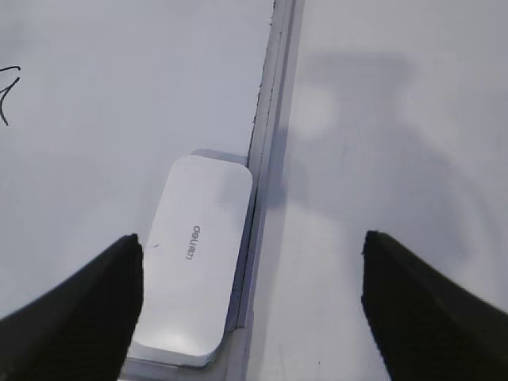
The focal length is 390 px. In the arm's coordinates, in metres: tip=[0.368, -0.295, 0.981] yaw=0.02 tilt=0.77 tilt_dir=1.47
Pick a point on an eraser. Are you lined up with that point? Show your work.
Eraser: at (196, 255)
Where the gripper would land if it went straight down: (223, 285)
Gap right in the picture ≈ -0.019 m
Gap up in the picture ≈ 0.019 m
Picture right, in the arm's axes = (cos(yaw), sin(yaw)) = (cos(0.02), sin(0.02)) = (1.000, 0.020)
Picture up, in the arm's axes = (-sin(yaw), cos(yaw)) = (-0.020, 1.000)
Move = gap right × picture right + gap up × picture up = -0.019 × (1.000, 0.020) + 0.019 × (-0.020, 1.000) = (-0.019, 0.019) m
New position = tip + move = (0.368, -0.295) + (-0.019, 0.019) = (0.349, -0.276) m
Length of the move = √((-0.019)² + 0.019²) = 0.027 m
Lined up (within 0.02 m)? 0.027 ≥ 0.02, so no
